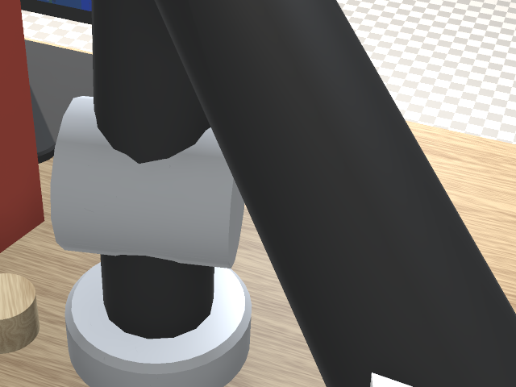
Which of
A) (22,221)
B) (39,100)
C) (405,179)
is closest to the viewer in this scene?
(405,179)

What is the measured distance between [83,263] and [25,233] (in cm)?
5.2

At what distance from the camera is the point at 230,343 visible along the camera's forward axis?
21.21 inches

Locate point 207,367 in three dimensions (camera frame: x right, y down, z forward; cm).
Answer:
(-2.8, 9.6, 53.0)

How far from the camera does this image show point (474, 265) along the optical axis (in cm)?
29.3

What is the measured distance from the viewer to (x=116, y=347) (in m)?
0.529

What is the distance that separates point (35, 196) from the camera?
656 mm

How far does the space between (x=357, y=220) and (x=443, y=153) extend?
489mm

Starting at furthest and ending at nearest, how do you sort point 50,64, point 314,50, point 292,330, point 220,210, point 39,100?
point 50,64 → point 39,100 → point 292,330 → point 220,210 → point 314,50

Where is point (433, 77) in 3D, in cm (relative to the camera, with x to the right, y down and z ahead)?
(43.7, -28.8, 238.6)

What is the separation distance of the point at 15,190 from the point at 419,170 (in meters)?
0.389

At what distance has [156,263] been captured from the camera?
504 millimetres

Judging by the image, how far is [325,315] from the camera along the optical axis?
0.294m

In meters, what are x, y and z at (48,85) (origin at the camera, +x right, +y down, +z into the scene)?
(-0.177, -0.092, 0.809)

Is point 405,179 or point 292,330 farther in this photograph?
point 292,330

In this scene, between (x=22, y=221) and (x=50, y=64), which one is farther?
(x=50, y=64)

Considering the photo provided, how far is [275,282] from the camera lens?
63.2 cm

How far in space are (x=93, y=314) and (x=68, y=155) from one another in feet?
0.383

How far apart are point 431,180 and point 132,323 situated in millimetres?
267

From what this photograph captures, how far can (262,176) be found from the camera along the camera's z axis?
1.045ft

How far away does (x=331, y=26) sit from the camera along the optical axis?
33.8cm

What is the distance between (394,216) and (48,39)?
2.284 meters
